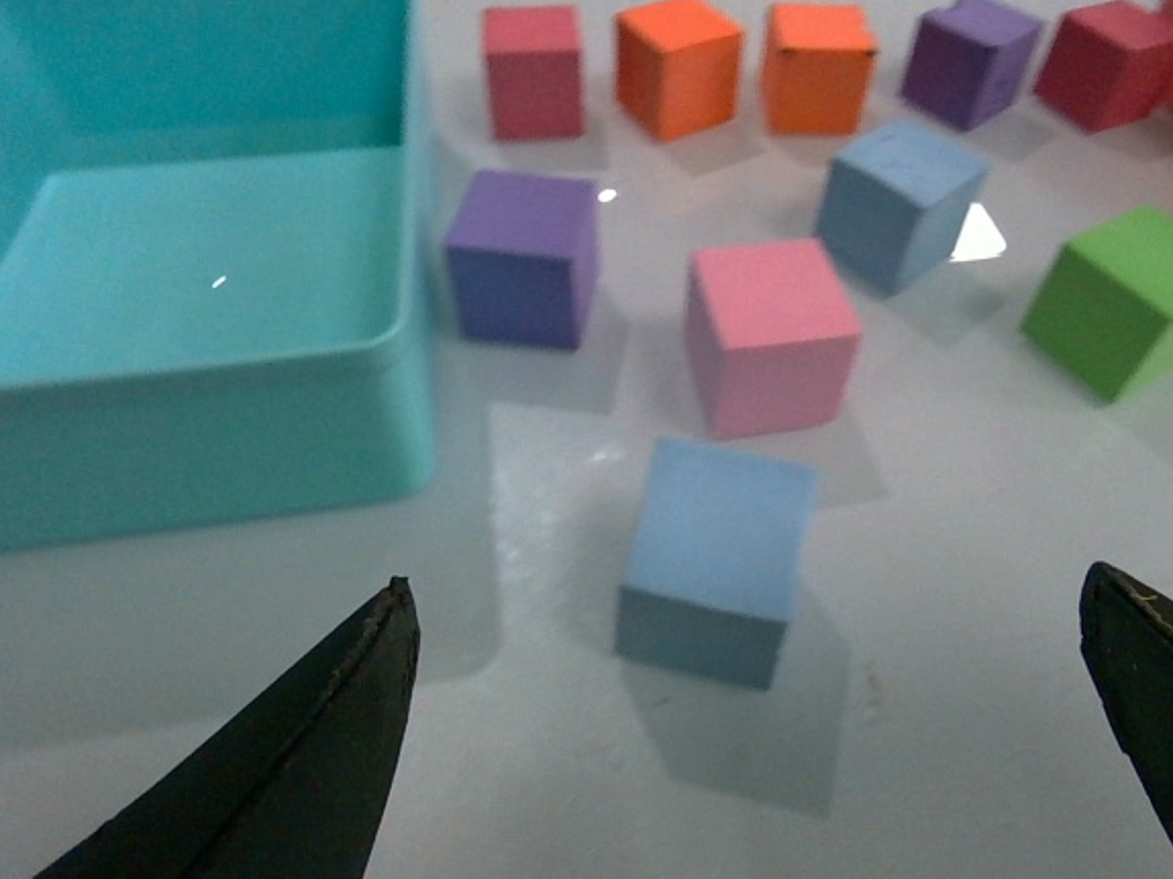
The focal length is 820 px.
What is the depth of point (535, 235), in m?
0.36
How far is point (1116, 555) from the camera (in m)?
0.34
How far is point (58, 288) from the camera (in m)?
0.42
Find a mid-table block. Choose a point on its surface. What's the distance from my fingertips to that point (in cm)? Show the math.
Where the fingertips would meet: pixel (723, 572), depth ≈ 10.2 cm
Mid-table block: pixel (900, 202), depth ≈ 39.5 cm
Ahead = object depth − fingertip depth = 39.5 − 10.2 = 29.3 cm
Right of the fingertips ≈ 11.2 cm
Down from the fingertips ≈ -11.8 cm
Total distance = √(ahead² + right² + down²) = √(29.3² + 11.2² + (-11.8)²) = 33.5 cm
